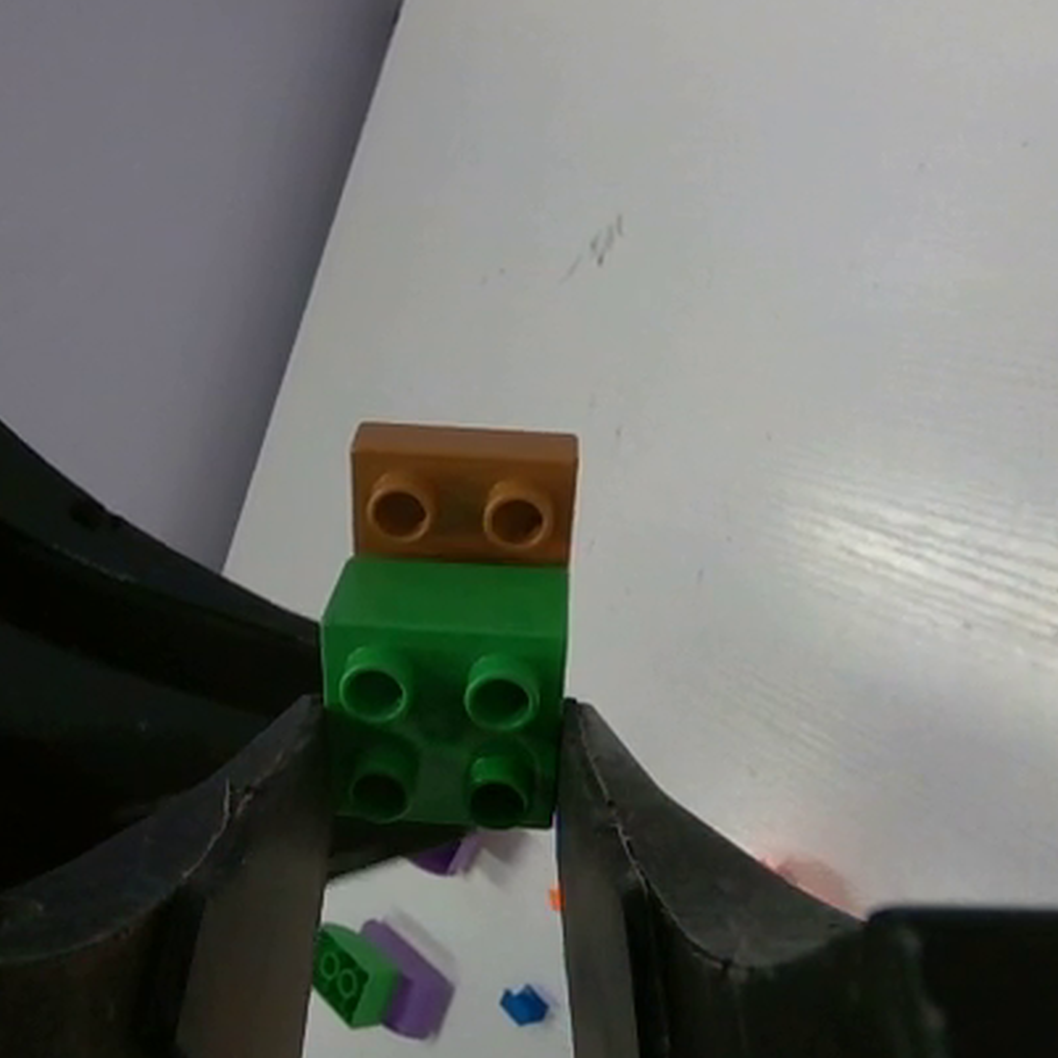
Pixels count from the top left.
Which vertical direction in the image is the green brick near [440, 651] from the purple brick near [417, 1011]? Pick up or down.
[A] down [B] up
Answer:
[B]
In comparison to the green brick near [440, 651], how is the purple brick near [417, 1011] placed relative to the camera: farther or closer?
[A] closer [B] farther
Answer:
[B]
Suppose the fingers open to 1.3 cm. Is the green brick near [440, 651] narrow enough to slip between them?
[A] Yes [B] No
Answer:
[B]
